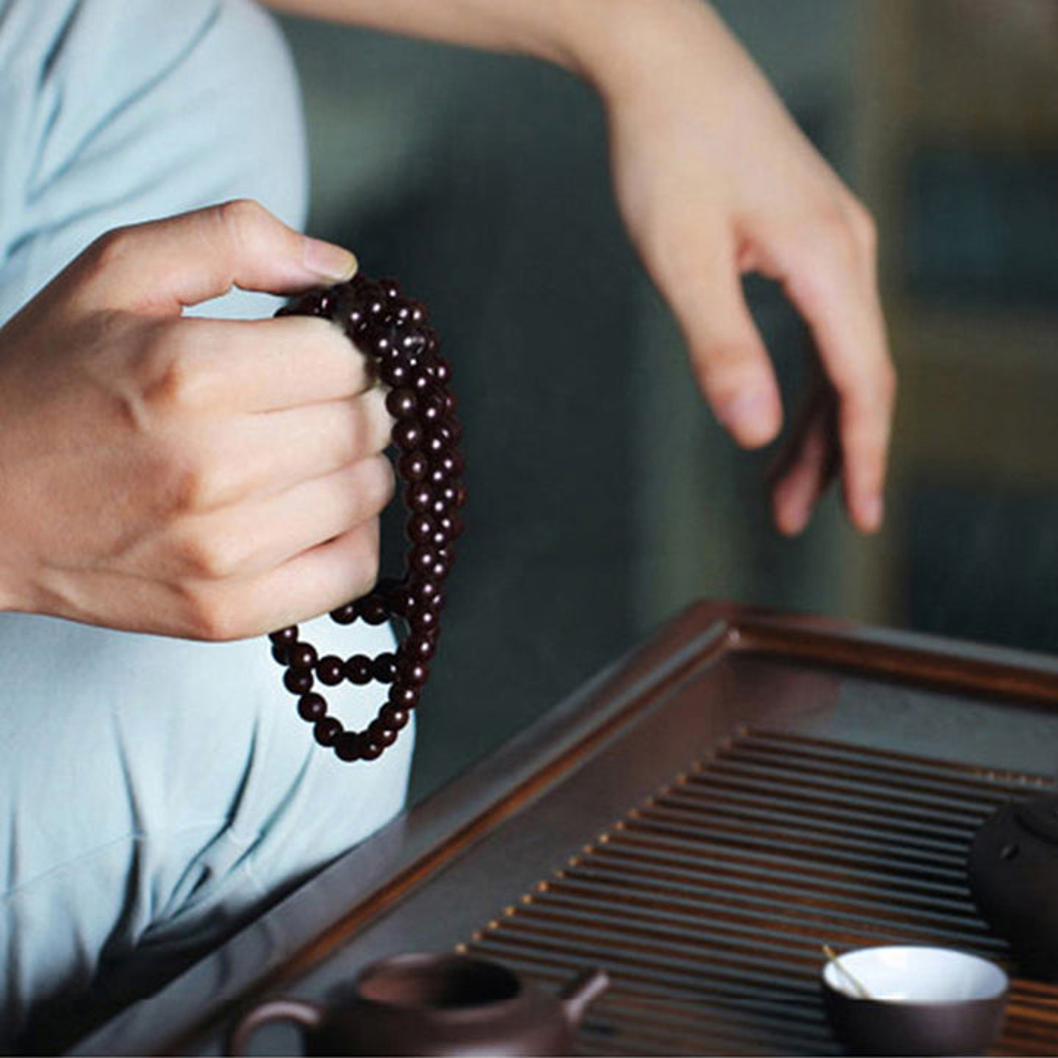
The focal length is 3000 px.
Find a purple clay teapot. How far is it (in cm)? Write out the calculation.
Position in the image: (435, 1013)
Edges: (235, 1027), (609, 983)
Apparent size = sqrt((609 - 235)**2 + (1027 - 983)**2) = 377 px
True size ~ 11.1 cm
Depth = focal length * true size / apparent size = 3000 * 11.1 / 377 = 88.3 cm
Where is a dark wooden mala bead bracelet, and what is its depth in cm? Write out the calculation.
Position in the image: (423, 526)
Edges: (371, 756), (397, 288)
Apparent size = sqrt((397 - 371)**2 + (756 - 288)**2) = 469 px
True size ~ 16.0 cm
Depth = focal length * true size / apparent size = 3000 * 16.0 / 469 = 102.3 cm
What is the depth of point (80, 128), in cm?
128.3
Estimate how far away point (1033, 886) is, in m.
1.000
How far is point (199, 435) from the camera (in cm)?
96.5
